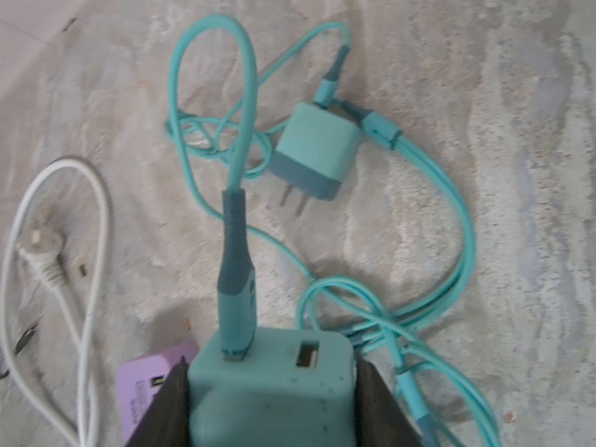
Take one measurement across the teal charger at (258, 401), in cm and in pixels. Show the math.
Physical size ≈ 3.6 cm
Opposite edges: (189, 401), (354, 401)
Size in pixels = 354 - 189 = 165 px
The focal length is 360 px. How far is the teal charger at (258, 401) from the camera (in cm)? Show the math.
Depth = focal length · physical size / size in pixels = 360 · 3.6 / 165 = 7.9 cm
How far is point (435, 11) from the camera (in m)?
0.219
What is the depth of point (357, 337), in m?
0.211
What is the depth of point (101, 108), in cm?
34.1
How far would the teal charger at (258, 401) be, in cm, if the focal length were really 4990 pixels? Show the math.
Depth = focal length · physical size / size in pixels = 4990 · 3.6 / 165 = 108.9 cm
